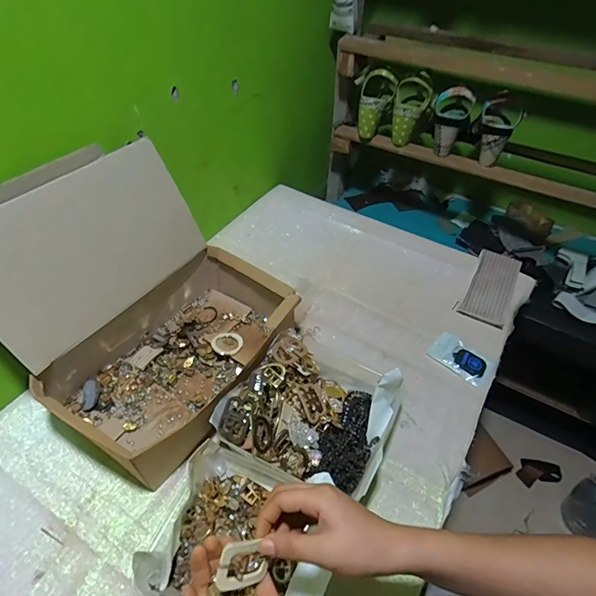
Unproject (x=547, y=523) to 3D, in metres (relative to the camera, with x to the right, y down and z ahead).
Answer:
(0.710, 0.641, 1.129)

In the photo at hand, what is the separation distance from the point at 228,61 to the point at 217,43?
3.8 cm

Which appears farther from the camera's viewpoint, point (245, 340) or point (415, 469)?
point (245, 340)

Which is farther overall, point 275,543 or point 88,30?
point 88,30

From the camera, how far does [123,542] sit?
0.473m

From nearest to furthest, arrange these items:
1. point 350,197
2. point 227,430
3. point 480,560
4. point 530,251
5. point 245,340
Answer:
point 480,560, point 227,430, point 245,340, point 530,251, point 350,197

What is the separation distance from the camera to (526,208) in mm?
1091

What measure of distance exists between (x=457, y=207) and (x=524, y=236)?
0.685 ft

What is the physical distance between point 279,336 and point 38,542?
1.257ft

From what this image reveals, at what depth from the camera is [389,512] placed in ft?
1.643

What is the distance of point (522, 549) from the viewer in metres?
0.324

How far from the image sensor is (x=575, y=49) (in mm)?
753

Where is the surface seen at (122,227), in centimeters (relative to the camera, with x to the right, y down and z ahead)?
(-25.6, -10.3, 57.8)

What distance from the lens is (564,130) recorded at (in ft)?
3.008

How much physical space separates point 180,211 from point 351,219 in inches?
15.66

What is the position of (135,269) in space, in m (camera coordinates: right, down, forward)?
(-0.247, -0.043, 0.599)

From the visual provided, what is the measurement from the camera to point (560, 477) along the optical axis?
3.926 feet

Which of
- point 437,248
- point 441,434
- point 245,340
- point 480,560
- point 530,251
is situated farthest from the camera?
point 530,251

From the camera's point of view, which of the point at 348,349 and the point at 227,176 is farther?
the point at 227,176

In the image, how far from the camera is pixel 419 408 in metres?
0.603

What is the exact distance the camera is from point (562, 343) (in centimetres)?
86.1

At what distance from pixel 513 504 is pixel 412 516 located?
0.878 metres

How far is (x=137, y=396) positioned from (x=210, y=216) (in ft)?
1.407
